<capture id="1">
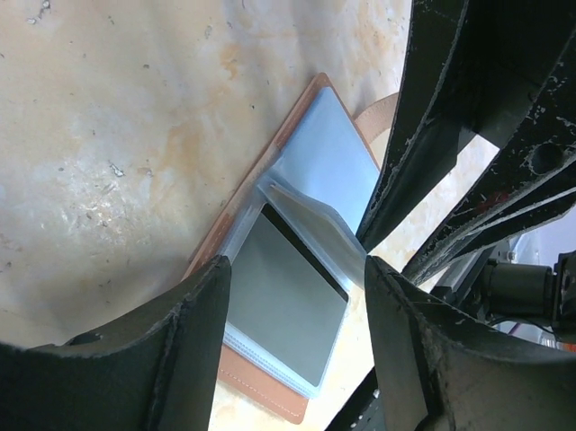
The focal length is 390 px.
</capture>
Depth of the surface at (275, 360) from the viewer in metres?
~0.190 m
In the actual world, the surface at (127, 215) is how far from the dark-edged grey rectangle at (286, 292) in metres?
~0.089 m
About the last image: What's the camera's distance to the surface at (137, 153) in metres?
~0.141 m
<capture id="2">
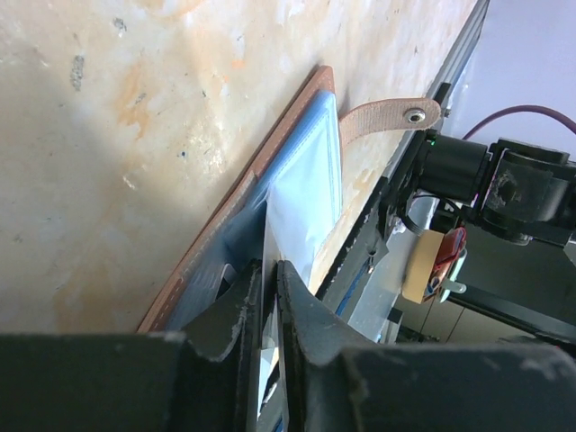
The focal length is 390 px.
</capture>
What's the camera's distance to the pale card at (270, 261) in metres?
~0.145 m
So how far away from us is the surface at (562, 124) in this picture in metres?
~0.639 m
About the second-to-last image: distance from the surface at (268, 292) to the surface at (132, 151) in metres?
~0.089 m
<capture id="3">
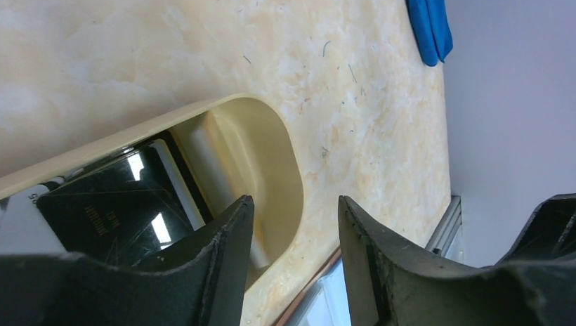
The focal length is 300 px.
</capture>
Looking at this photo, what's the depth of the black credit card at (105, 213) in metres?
~0.137 m
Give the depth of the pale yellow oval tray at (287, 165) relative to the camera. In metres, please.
~0.203 m
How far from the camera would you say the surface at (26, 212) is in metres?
~0.118 m
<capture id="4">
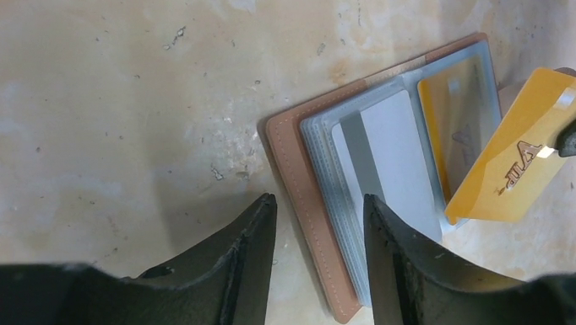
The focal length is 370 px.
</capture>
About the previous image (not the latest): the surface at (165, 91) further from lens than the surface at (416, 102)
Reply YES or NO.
NO
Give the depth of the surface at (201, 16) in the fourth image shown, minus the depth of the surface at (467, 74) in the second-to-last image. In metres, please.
-0.501 m
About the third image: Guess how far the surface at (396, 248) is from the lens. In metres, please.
~0.083 m
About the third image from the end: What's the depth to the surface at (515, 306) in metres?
~4.255 m
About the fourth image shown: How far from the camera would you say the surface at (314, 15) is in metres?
~0.158 m
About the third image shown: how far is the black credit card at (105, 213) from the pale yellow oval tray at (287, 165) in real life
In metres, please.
~0.107 m
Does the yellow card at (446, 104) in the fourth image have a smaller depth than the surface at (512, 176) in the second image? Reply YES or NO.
YES
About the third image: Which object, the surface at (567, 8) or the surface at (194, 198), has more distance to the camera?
the surface at (567, 8)
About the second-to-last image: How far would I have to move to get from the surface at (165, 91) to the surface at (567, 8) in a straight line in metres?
~0.689 m
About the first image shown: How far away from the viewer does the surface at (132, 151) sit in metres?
~0.139 m
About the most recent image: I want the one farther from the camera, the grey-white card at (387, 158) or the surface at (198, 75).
the grey-white card at (387, 158)
